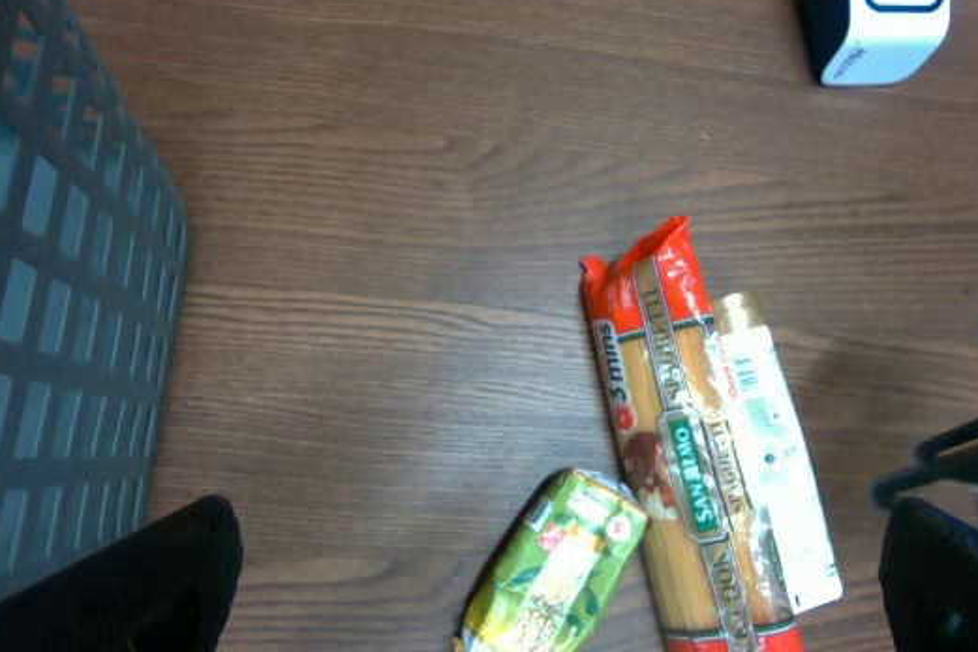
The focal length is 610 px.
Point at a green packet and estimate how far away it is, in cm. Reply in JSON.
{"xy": [537, 605], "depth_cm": 34.9}
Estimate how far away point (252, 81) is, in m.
0.424
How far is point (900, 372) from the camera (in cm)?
46.0
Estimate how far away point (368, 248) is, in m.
0.411
